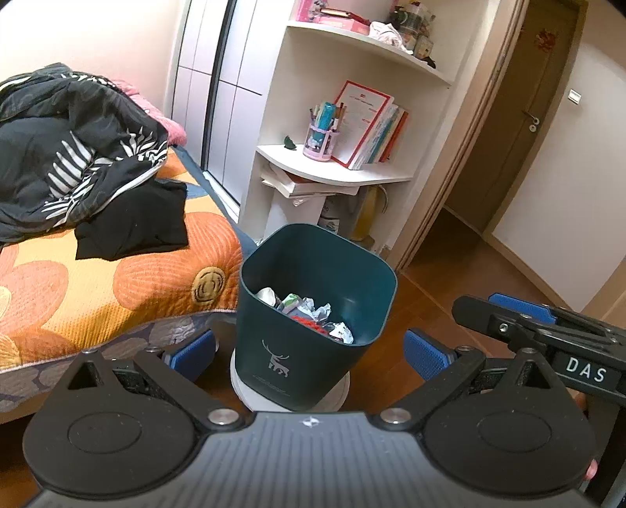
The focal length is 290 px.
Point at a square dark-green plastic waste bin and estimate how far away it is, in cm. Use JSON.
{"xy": [313, 332], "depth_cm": 36.6}
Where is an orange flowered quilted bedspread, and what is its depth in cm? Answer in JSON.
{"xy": [98, 285], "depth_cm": 39.1}
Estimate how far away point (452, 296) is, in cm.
129.2
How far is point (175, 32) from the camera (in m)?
1.19
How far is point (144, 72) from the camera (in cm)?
124.6
